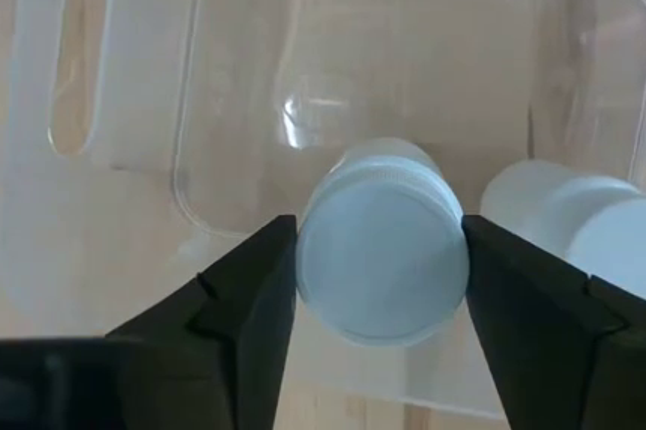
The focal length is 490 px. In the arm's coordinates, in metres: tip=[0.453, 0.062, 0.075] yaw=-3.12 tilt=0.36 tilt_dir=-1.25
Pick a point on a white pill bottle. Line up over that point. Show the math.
White pill bottle: pixel (382, 263)
Spot straight below the gripper: (391, 244)
Gap right in the image ≈ -0.002 m
Gap up in the image ≈ -0.003 m
Image right, in the arm's axes = (cos(yaw), sin(yaw)) = (cos(-3.12), sin(-3.12)) = (-1.000, -0.022)
Image up, in the arm's axes = (-sin(yaw), cos(yaw)) = (0.022, -1.000)
Move = gap right × image right + gap up × image up = -0.002 × (-1.000, -0.022) + (-0.003) × (0.022, -1.000) = (0.002, 0.003) m
Goal = tip + move = (0.453, 0.062) + (0.002, 0.003) = (0.455, 0.065) m
Length of the move = √(0.002² + 0.003²) = 0.004 m
Lined up before the move (within 0.02 m)? 0.004 < 0.02, so yes
